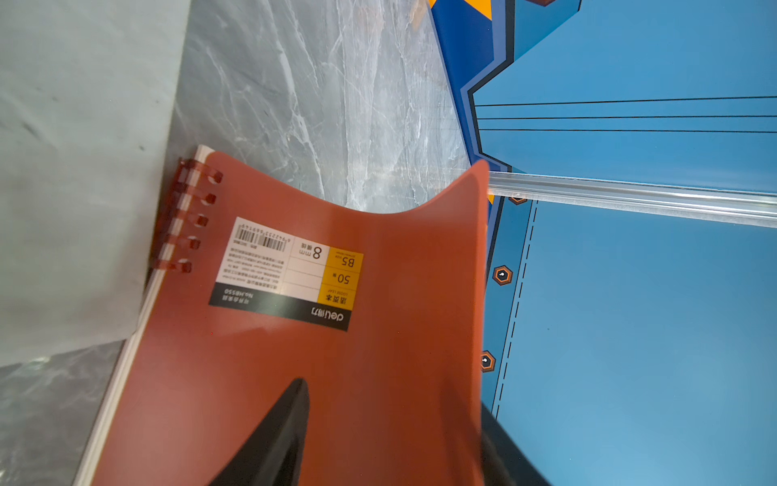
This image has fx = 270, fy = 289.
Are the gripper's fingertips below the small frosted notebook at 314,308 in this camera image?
yes
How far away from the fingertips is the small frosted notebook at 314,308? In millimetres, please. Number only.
60
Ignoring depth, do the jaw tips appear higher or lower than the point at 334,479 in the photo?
higher
